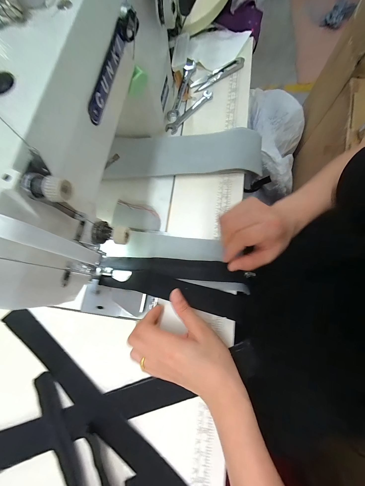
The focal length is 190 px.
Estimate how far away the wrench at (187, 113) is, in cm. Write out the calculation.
Edge pixels: (167, 131), (210, 91)
Physical size parallel to the image plane ≈ 11.4 cm
Size in pixels = √((210 − 167)² + (131 − 91)²) = 59 px
Depth = focal length × physical size ÷ size in pixels = 190 × 11.4 ÷ 59 = 36.7 cm
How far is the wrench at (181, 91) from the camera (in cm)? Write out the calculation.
Edge pixels: (192, 60), (169, 122)
Physical size parallel to the image plane ≈ 13.3 cm
Size in pixels = √((192 − 169)² + (122 − 60)²) = 66 px
Depth = focal length × physical size ÷ size in pixels = 190 × 13.3 ÷ 66 = 38.3 cm
